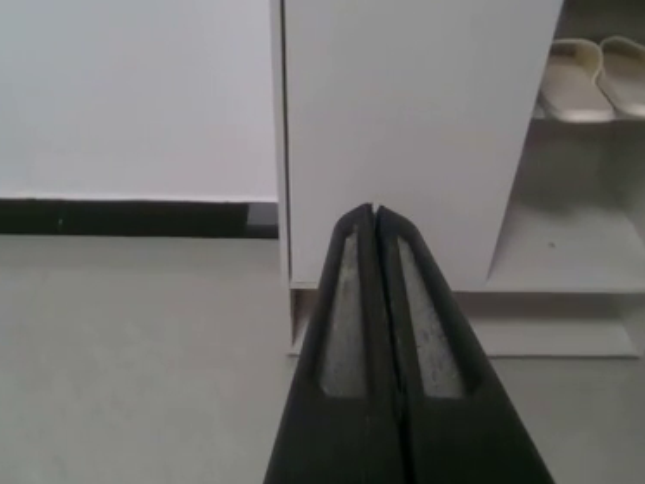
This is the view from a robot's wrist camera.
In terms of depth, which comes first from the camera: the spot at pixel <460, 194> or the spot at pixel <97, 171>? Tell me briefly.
The spot at pixel <460, 194>, by the look of it.
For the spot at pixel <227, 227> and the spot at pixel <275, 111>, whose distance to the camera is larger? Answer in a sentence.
That's the spot at pixel <227, 227>.
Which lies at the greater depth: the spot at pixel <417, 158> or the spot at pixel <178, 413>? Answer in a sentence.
The more distant is the spot at pixel <178, 413>.
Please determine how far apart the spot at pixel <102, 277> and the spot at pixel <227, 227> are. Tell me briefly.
Estimated: 200 mm.
